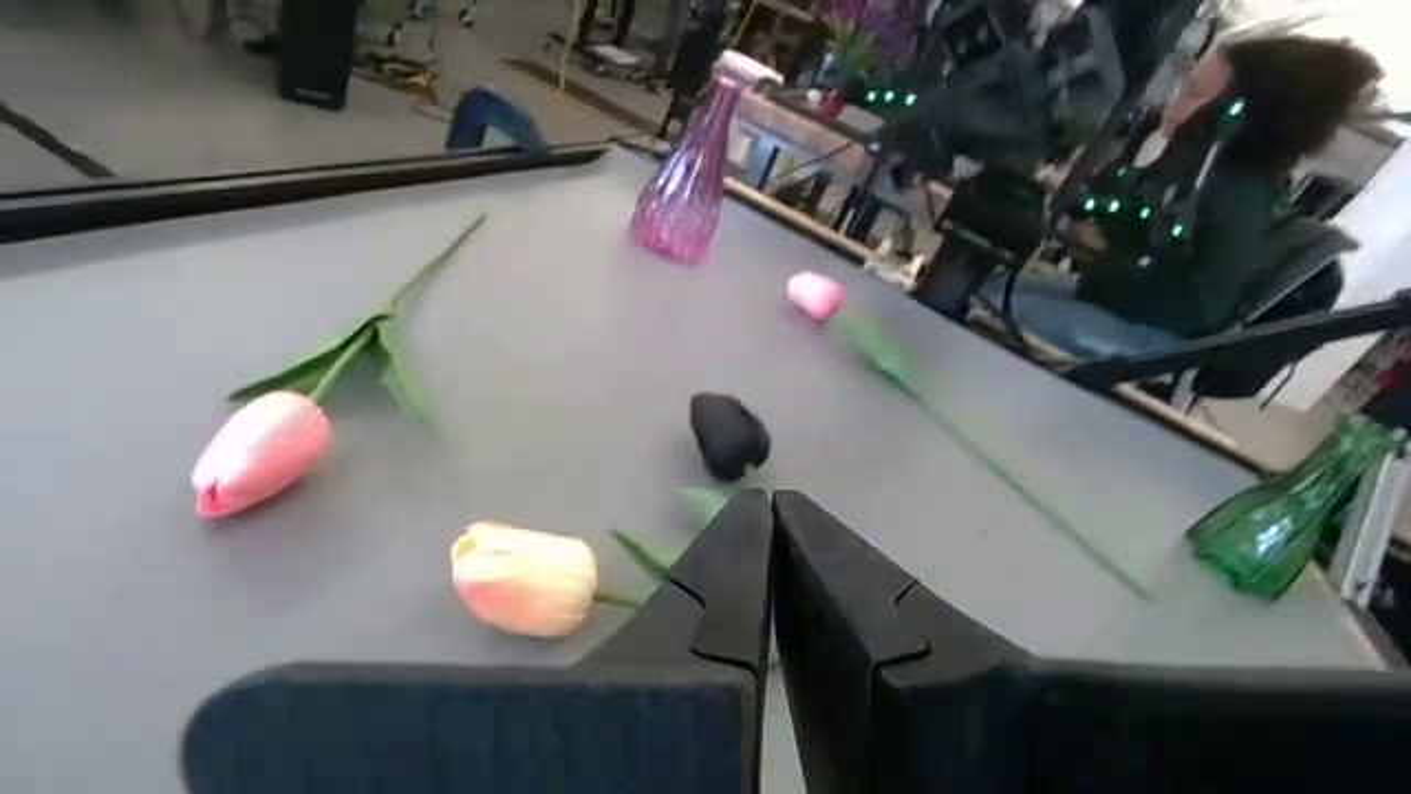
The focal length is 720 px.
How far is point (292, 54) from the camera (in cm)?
291.2
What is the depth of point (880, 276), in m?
0.705
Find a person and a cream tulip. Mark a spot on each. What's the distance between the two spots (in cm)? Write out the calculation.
Person: at (1235, 153), depth: about 141.6 cm
Cream tulip: at (525, 578), depth: about 22.7 cm
Gap in the image plane: about 124.3 cm
Depth gap = 141.6 - 22.7 = 118.9 cm
Total distance = sqrt(gap in the image plane^2 + depth gap^2) = sqrt(124.3^2 + 118.9^2) = 172.0 cm
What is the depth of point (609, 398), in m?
0.377
